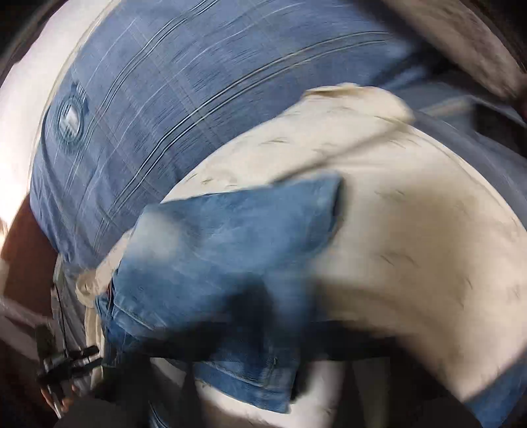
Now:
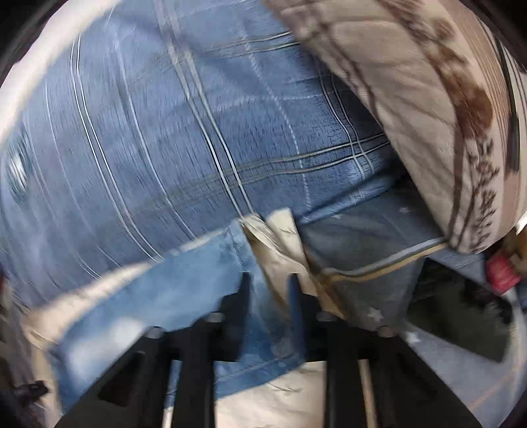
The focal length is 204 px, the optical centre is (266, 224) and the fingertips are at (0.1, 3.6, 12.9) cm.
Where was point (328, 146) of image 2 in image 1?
[363, 31]
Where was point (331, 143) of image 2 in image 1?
[365, 29]
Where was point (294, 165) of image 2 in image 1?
[341, 43]
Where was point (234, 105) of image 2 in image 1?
[288, 7]
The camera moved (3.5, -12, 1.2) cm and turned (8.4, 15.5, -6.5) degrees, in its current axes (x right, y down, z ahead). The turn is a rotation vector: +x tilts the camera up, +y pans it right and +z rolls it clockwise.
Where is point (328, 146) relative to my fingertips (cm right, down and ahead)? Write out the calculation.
Same point in image 1: (363, 31)
Lens distortion: too large to triangulate
Depth by eye ≈ 18.9 cm
Right of the camera ≈ 6.3 cm
Down from the camera ≈ -8.0 cm
From the fingertips = (right, down, depth) - fingertips = (6.3, -8.0, 18.9) - (0.1, 3.6, 12.9) = (6.2, -11.6, 6.0) cm
Between the fingers? no
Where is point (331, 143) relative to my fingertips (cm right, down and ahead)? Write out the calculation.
Same point in image 1: (365, 29)
Lens distortion: too large to triangulate
Depth by eye ≈ 18.7 cm
Right of the camera ≈ 6.7 cm
Down from the camera ≈ -8.3 cm
From the fingertips = (right, down, depth) - fingertips = (6.7, -8.3, 18.7) - (0.1, 3.6, 12.9) = (6.6, -11.9, 5.8) cm
Between the fingers? no
